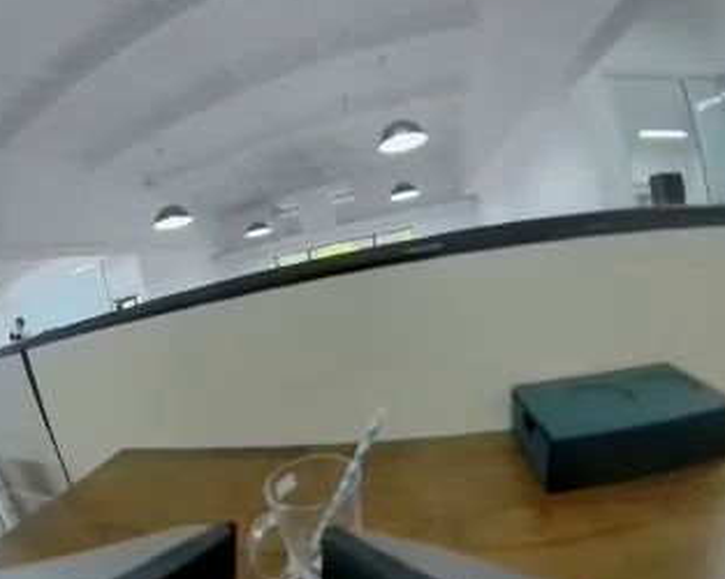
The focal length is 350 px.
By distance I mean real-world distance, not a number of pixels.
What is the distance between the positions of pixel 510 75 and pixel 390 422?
4275 millimetres

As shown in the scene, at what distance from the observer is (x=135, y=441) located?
566mm

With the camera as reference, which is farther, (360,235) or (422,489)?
(360,235)

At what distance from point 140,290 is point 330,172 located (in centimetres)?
406.3

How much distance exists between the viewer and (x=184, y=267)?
629.2 cm

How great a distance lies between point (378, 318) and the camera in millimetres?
495

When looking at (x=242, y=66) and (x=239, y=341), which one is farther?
(x=242, y=66)

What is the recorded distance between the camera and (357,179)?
255.92 inches

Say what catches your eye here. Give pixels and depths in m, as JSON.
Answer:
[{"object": "cup", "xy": [297, 522], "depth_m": 0.212}]

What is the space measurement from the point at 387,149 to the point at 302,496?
4087 millimetres

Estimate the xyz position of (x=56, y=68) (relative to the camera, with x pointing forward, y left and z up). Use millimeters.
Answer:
(2501, 2880, 2442)

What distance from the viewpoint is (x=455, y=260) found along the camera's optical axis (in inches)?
18.88

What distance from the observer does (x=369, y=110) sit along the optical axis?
515.5cm

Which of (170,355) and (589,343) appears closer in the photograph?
(589,343)

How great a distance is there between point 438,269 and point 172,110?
4.818 metres

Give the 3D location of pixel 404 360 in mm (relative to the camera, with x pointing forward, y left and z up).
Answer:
(493, -60, -98)

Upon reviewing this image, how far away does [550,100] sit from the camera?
10.210 feet

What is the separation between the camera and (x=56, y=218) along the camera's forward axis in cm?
390.5
